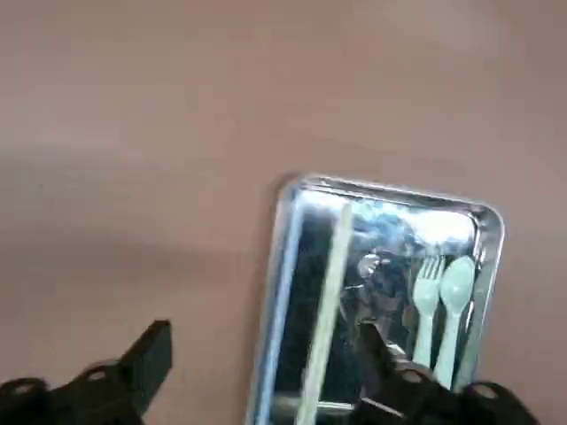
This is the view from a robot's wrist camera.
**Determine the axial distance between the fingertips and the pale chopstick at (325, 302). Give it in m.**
0.159 metres

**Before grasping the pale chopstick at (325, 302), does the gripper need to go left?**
no

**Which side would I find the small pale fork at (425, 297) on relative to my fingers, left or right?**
right

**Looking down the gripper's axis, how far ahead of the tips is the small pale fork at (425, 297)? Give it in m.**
0.171 metres

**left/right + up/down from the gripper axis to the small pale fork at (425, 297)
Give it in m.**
right 0.140 metres, then down 0.048 metres

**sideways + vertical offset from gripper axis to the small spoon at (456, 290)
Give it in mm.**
right 169 millimetres, then down 40 millimetres

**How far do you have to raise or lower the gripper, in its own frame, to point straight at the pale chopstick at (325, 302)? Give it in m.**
down 0.049 metres

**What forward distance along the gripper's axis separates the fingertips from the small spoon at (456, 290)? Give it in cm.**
16.8 centimetres

